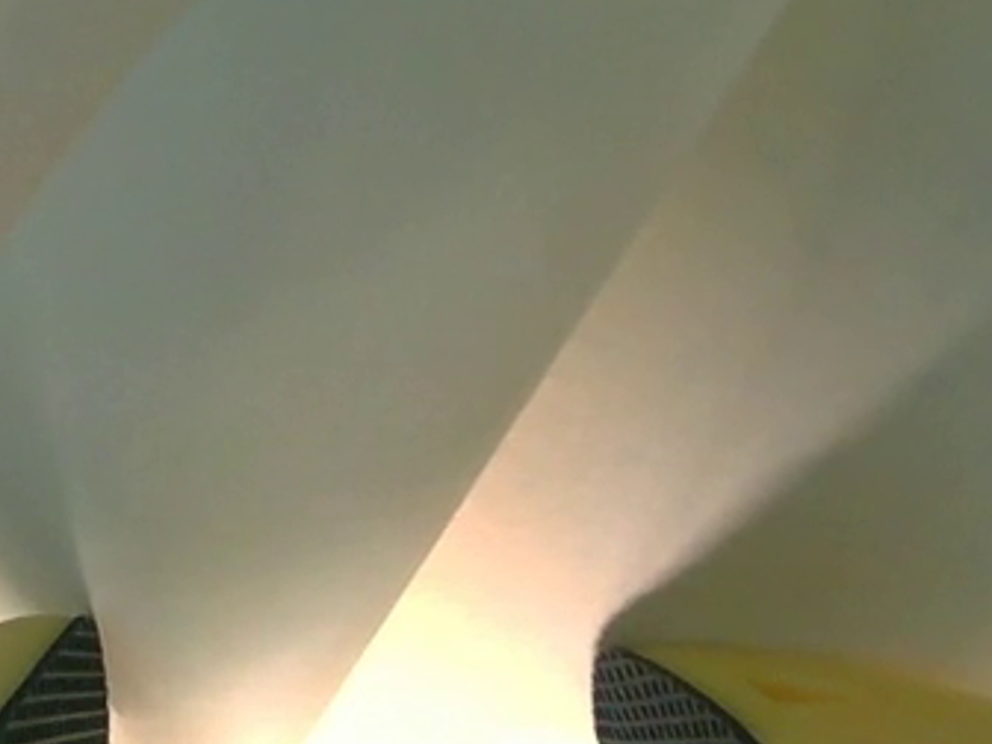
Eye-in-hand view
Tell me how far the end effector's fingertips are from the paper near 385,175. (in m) 0.045 meters
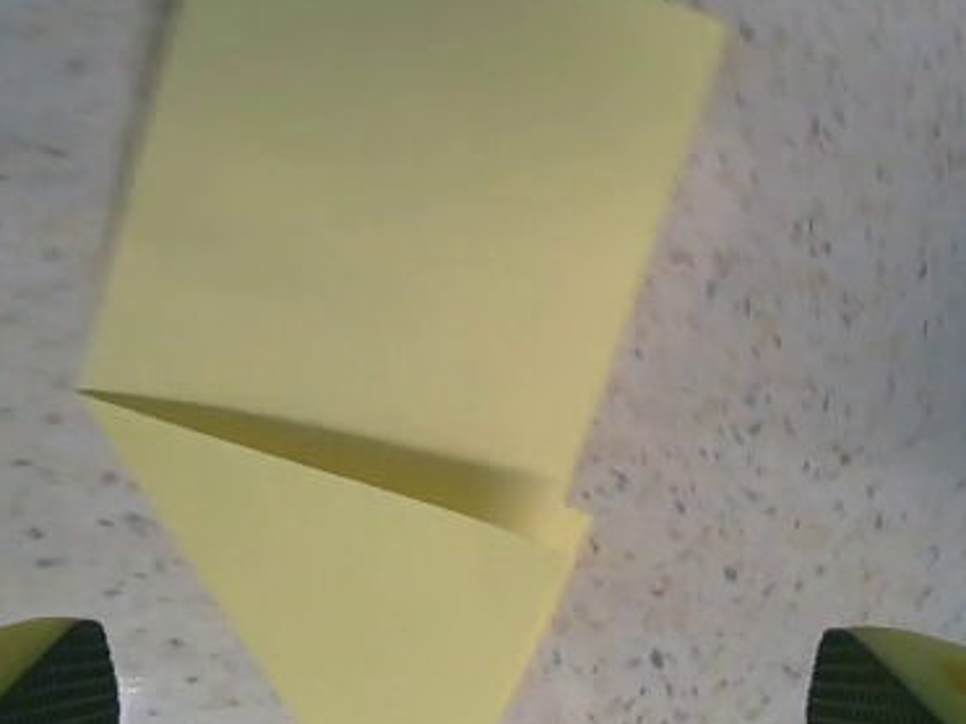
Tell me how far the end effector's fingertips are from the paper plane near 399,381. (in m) 0.100 meters
